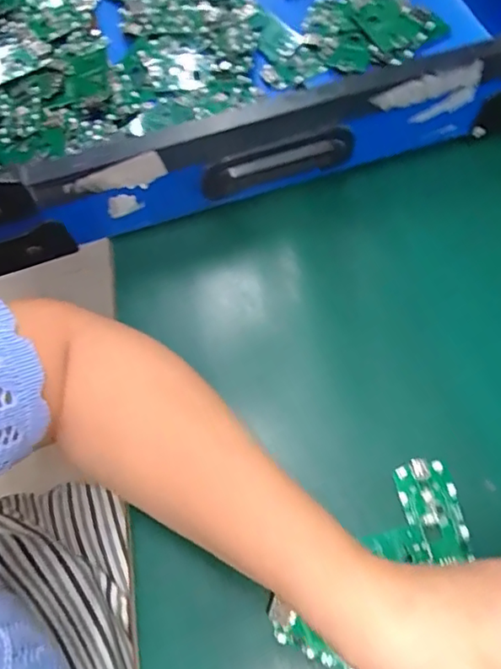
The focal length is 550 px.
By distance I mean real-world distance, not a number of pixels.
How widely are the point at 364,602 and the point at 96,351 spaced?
0.160 m

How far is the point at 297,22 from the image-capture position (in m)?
0.465

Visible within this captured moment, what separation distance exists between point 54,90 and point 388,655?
423 mm

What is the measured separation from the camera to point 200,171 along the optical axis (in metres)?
0.348

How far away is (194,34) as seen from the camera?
44.1 cm

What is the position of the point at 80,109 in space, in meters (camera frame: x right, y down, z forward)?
(-0.134, -0.178, 0.415)

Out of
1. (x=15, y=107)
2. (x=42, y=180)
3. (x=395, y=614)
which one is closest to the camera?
(x=395, y=614)

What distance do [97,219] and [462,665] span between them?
0.303 m

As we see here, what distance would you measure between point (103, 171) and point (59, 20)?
0.243 m

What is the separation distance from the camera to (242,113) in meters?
0.316

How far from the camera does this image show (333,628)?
22.1 centimetres

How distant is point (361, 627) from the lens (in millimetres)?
217

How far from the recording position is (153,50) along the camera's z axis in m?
0.441

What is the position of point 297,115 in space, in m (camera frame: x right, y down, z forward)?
(0.028, -0.136, 0.331)

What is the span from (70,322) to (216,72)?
0.265m

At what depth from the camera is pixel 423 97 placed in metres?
0.349

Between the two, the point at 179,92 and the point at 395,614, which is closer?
the point at 395,614

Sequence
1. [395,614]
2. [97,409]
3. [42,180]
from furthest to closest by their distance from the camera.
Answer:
[42,180]
[97,409]
[395,614]

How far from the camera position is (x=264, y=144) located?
0.345m

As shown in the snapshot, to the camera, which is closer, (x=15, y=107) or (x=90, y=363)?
(x=90, y=363)

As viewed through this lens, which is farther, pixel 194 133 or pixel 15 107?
pixel 15 107

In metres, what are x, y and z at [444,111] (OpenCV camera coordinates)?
(0.132, -0.154, 0.371)
